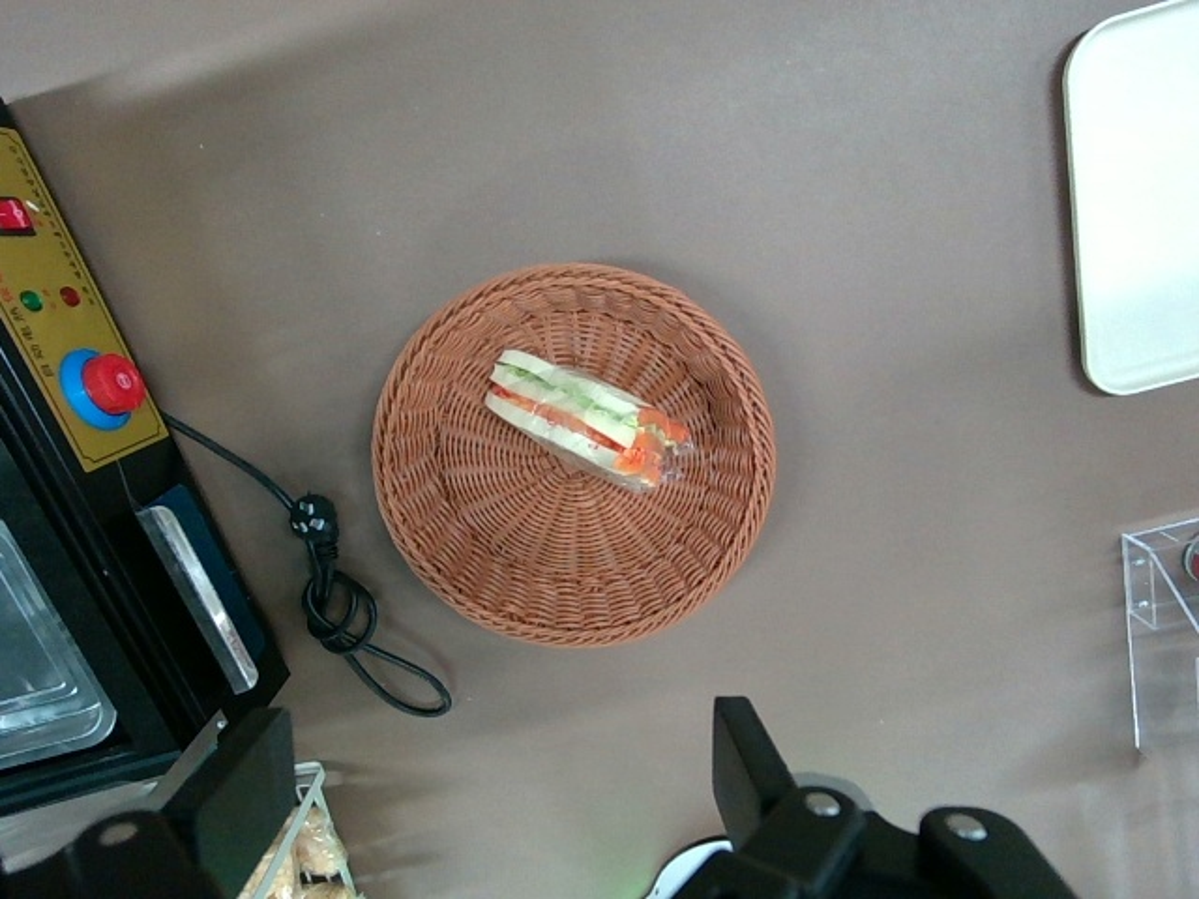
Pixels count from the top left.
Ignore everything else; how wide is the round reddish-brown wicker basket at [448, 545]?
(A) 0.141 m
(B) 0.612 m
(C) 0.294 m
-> (C)
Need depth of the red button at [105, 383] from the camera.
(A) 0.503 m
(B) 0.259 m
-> (A)
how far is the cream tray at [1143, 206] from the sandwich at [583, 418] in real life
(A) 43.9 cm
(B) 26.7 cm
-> (A)
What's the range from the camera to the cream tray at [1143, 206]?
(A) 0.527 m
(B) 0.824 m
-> (A)
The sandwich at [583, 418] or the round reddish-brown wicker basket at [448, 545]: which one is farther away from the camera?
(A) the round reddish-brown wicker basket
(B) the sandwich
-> (A)
